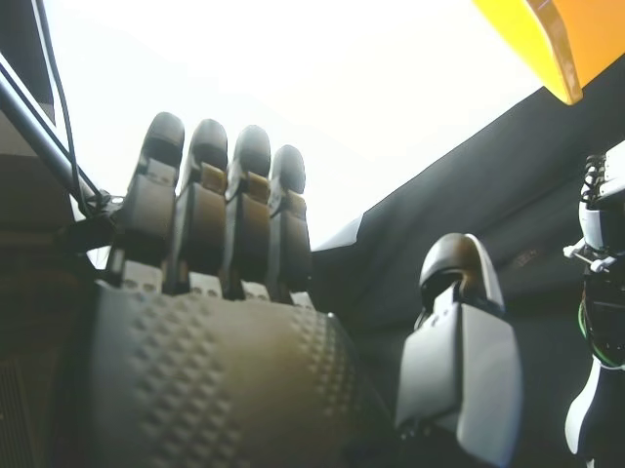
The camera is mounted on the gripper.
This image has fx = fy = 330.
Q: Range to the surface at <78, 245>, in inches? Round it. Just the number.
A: 11
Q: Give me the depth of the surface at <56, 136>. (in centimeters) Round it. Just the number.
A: 28
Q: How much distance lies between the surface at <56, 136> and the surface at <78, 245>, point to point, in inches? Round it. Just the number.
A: 4
